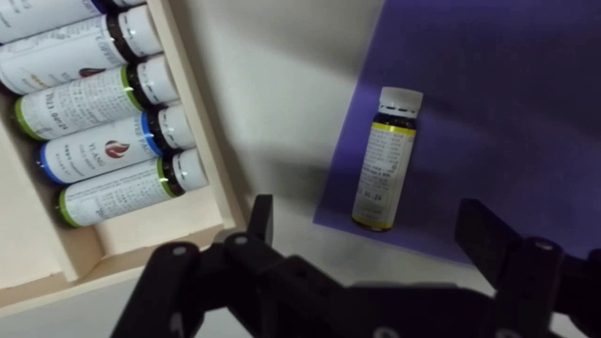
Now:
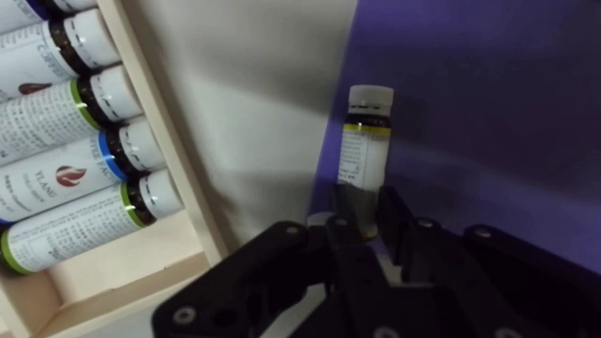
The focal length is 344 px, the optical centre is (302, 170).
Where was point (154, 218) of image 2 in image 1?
[183, 191]
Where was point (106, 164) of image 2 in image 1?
[146, 141]
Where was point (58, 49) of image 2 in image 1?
[112, 39]
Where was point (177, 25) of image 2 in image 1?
[214, 20]
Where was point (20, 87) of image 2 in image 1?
[80, 71]
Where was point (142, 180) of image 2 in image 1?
[175, 157]
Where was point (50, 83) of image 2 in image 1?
[105, 69]
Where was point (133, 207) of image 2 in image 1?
[166, 180]
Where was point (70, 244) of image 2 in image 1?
[113, 206]
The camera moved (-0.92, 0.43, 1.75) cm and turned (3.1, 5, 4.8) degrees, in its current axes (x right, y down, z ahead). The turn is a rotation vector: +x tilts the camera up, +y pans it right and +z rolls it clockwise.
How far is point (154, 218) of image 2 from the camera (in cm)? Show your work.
Same point in image 1: (183, 191)
Lens distortion: small
With the camera's turn undone = (183, 191) rotated by (-3.1, -5, -4.8) degrees = (151, 222)
Parallax in y = 222 - 218 = 4 px, too small to triangulate
Estimated depth ≈ 15.9 cm
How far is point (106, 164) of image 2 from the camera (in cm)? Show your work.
Same point in image 1: (146, 141)
Lens distortion: small
With the camera's turn undone = (146, 141) rotated by (-3.1, -5, -4.8) degrees = (107, 174)
Parallax in y = 174 - 164 = 10 px
Pixels from centre = 174 - 170 = 4 px
Depth = (focal length * move down - pixels from centre * move ahead) / parallax = (344 * 0.43 - 4 * 1.75) / 10 = (147.92 - 7) / 10 = 140.92 / 10 = 14.1 cm
